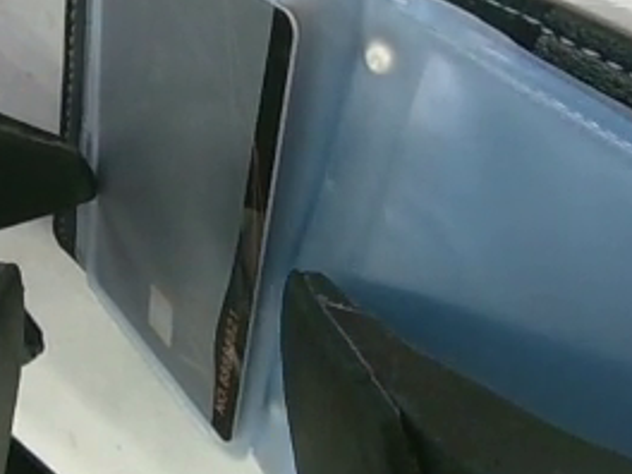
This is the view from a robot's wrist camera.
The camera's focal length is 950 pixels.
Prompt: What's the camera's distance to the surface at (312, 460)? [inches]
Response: 4.9 inches.

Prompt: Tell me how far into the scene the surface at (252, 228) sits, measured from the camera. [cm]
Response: 15.4 centimetres.

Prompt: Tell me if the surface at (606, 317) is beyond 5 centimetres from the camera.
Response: Yes.

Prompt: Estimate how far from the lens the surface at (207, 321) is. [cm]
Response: 17.4 centimetres.

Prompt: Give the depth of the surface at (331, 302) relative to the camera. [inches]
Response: 5.0 inches.

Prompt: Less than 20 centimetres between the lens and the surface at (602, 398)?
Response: Yes.

